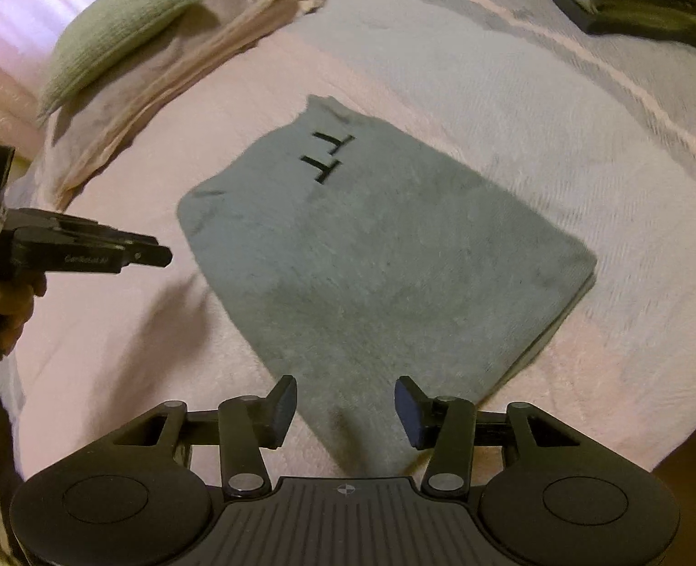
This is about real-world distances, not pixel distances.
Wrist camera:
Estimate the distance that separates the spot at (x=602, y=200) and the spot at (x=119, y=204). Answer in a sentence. It's about 0.629 metres.
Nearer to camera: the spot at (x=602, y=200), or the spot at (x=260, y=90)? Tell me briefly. the spot at (x=602, y=200)
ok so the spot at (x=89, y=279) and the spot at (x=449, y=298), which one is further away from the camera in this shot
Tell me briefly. Farther: the spot at (x=89, y=279)
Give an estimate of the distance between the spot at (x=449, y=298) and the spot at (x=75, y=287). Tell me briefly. 0.549 metres
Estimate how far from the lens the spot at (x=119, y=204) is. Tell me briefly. Approximately 0.447 metres.
